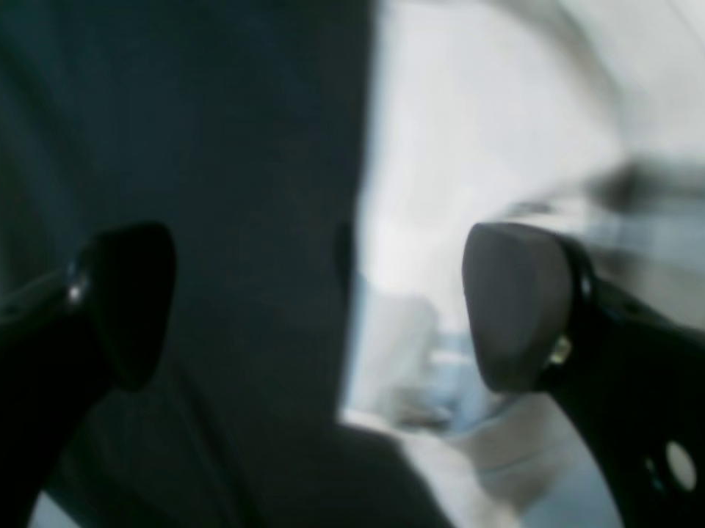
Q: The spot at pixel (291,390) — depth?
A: 22.1 centimetres or so.
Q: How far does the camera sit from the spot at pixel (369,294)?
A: I'd estimate 19.0 centimetres.
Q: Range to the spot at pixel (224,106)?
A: About 19.8 centimetres.
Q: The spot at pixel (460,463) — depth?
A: I'd estimate 18.8 centimetres.
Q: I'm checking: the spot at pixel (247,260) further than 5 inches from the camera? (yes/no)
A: yes
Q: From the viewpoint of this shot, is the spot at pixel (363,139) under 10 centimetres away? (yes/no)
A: no
